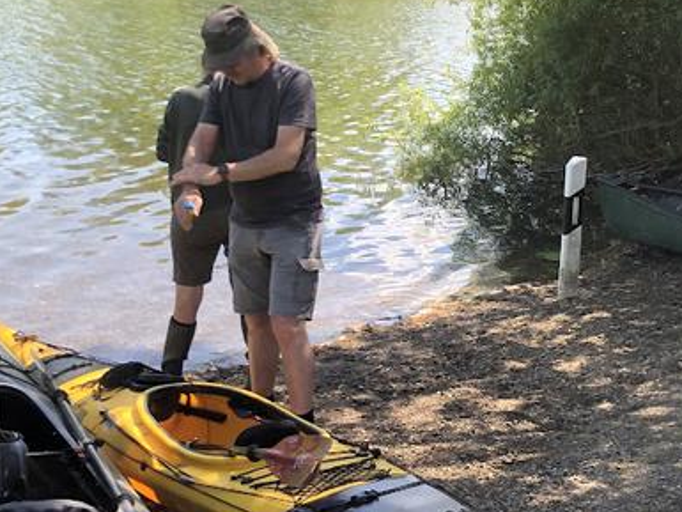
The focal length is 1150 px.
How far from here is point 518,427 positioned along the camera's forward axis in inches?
264

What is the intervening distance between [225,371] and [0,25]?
17.6 meters

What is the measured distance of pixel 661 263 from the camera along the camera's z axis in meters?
10.3

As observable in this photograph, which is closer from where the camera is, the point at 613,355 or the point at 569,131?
the point at 613,355

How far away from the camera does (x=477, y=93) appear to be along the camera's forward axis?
13787mm

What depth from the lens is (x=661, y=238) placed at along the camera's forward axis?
10.2 metres

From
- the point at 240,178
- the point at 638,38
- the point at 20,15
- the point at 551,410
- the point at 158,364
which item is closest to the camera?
the point at 240,178

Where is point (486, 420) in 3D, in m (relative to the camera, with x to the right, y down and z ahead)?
(0.87, 0.99, 6.88)

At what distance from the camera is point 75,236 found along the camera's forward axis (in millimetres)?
11733

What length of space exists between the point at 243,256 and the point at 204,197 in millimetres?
1130

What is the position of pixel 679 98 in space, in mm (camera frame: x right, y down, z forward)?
(3581, -1682, 12040)

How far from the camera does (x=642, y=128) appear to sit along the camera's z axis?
1227 centimetres

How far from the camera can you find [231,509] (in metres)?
5.00

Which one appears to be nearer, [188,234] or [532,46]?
[188,234]

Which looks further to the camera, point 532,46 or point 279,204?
point 532,46

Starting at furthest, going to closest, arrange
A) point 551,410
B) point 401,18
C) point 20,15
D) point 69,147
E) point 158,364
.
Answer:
point 401,18 → point 20,15 → point 69,147 → point 158,364 → point 551,410

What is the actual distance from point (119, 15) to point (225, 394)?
22586 mm

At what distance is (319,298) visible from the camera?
10.5 m

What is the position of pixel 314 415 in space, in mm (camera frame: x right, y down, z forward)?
(-148, 916, 6663)

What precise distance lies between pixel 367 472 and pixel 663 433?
2.06 metres

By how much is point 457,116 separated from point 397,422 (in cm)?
751

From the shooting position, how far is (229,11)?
5671mm

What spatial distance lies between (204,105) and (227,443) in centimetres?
180
